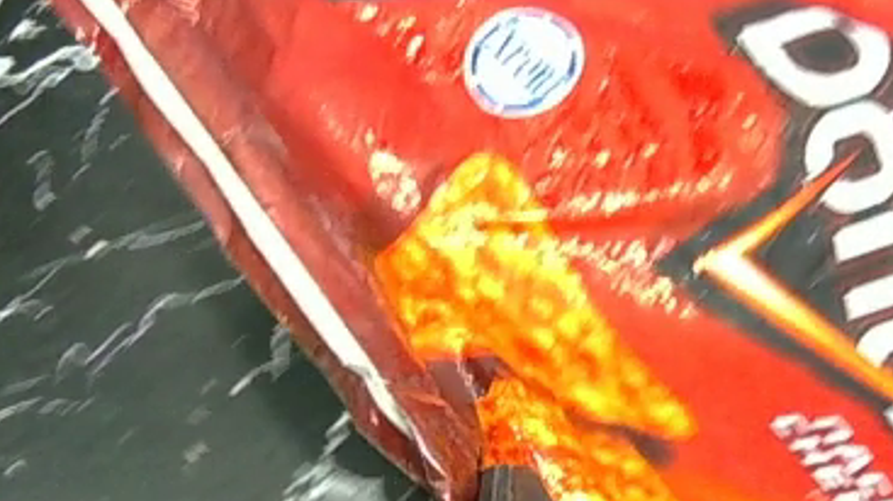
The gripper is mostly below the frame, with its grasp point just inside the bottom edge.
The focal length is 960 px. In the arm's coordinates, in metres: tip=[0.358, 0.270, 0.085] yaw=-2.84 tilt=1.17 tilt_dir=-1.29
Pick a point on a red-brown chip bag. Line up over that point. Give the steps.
Red-brown chip bag: at (792, 271)
Where the gripper would land: (473, 484)
Error right in the image ~ 0.070 m
Error up in the image ~ 0.054 m
Image right, in the arm's axes = (cos(yaw), sin(yaw)) = (cos(-2.84), sin(-2.84)) = (-0.955, -0.297)
Image up, in the arm's axes = (-sin(yaw), cos(yaw)) = (0.297, -0.955)
Move = error right * image right + error up * image up = 0.070 * (-0.955, -0.297) + 0.054 * (0.297, -0.955) = (-0.051, -0.072) m
Target = tip + move = (0.358, 0.270) + (-0.051, -0.072) = (0.307, 0.198) m
Length of the move = sqrt((-0.051)**2 + (-0.072)**2) = 0.088 m
Already lined up (within 0.02 m)? 0.088 >= 0.02, so no
